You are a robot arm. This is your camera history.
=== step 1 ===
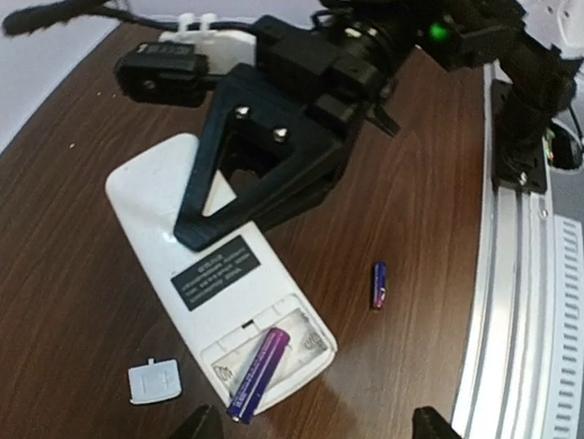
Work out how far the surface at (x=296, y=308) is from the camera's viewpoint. approx. 159 mm
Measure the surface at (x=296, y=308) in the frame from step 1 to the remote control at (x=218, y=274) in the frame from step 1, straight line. approx. 36 mm
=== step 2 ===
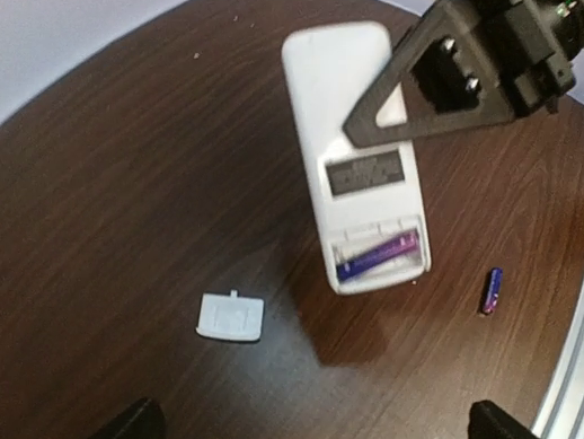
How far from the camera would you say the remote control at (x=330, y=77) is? approx. 169 mm
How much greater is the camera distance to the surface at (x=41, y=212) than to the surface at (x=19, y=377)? approx. 89 mm
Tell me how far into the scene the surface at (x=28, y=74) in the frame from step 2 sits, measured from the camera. approx. 444 mm
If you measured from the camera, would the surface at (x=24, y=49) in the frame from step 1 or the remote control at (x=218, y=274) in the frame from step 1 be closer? the remote control at (x=218, y=274) in the frame from step 1
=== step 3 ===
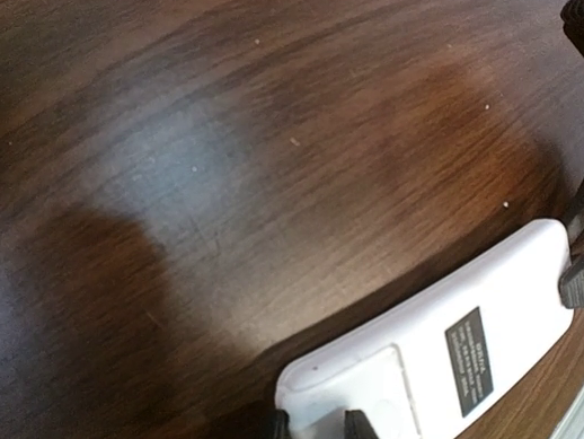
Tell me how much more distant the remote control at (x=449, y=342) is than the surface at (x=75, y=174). approx. 20 mm
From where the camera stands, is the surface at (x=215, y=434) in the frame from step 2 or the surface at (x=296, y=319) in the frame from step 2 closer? the surface at (x=215, y=434) in the frame from step 2
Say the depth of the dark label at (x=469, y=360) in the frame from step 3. approx. 108 mm
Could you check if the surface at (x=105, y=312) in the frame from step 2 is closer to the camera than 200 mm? nope
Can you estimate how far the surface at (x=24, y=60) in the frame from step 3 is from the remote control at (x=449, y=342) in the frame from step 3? approx. 144 mm
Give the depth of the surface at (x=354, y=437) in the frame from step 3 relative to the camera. approx. 75 mm
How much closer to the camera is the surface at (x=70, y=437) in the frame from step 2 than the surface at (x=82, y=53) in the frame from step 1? 402 mm
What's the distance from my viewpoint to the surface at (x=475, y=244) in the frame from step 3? approx. 136 mm
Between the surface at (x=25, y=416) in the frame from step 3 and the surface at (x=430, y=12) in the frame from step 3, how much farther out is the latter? approx. 58 mm
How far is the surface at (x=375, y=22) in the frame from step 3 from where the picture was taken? approx. 120 mm
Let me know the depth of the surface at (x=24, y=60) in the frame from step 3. approx. 77 mm
